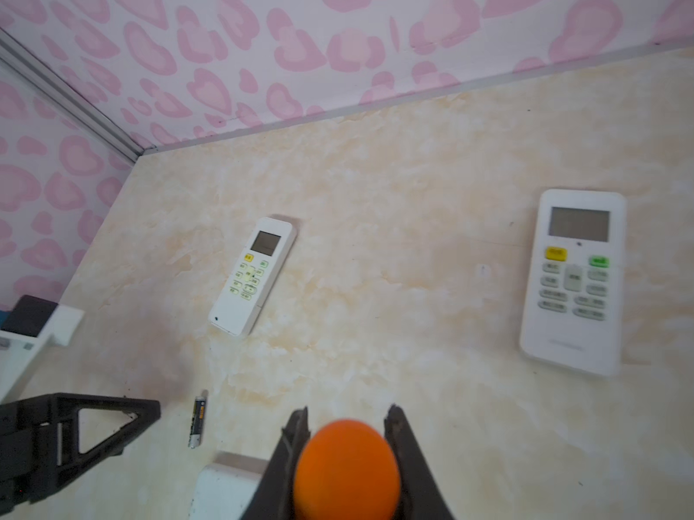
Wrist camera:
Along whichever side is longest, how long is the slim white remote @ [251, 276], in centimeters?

That's around 13.3 centimeters.

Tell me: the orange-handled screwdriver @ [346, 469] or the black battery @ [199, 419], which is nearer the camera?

Looks like the orange-handled screwdriver.

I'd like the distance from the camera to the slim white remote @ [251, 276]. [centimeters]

Around 32.6 centimeters.

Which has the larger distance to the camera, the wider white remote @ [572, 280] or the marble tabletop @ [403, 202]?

The marble tabletop.

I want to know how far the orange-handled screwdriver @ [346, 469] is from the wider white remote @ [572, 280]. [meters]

Somewhere around 0.217 meters.

